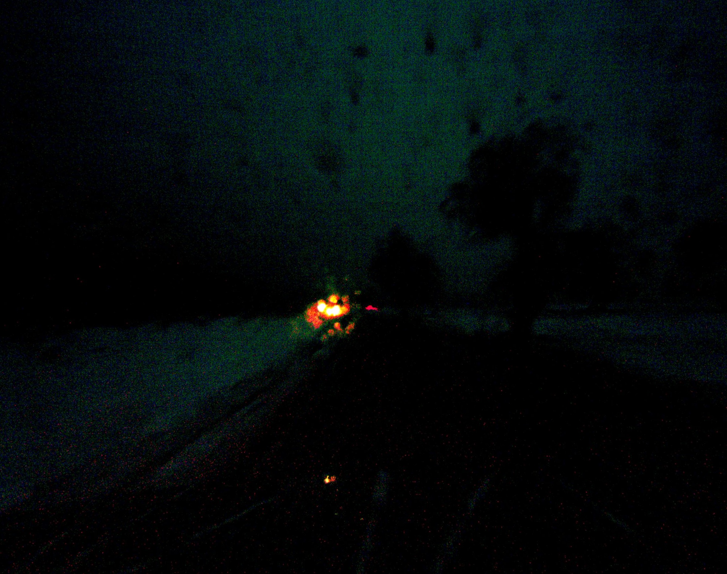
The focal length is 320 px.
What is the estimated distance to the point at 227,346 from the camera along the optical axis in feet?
65.0

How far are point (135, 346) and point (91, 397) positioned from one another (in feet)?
48.8

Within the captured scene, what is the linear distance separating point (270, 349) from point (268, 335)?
965 cm

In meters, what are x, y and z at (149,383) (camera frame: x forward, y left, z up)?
(10.40, 6.81, -3.10)

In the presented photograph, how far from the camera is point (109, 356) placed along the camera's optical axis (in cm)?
1739

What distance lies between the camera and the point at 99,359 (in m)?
16.7

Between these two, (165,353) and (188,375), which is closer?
(188,375)

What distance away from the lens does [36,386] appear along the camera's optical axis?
10.8 m

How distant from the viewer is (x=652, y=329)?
17399 millimetres

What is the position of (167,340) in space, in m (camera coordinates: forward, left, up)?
(26.35, 15.67, -4.32)

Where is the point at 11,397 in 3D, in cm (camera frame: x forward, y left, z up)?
(953, 999, -318)

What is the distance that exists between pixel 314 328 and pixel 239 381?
22.8m

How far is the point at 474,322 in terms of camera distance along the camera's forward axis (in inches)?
1126

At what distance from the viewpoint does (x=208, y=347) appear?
19.6 meters

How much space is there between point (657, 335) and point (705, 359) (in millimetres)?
7342

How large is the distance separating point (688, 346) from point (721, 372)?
5.17m

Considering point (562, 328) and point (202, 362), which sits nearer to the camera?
point (202, 362)

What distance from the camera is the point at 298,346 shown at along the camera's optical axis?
17.6 meters

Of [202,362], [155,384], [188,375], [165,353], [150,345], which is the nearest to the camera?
[155,384]

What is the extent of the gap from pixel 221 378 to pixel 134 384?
2732 millimetres

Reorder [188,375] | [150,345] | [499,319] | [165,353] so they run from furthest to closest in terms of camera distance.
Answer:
1. [499,319]
2. [150,345]
3. [165,353]
4. [188,375]

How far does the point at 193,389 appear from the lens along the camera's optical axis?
9.19 meters

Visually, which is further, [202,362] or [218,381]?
[202,362]
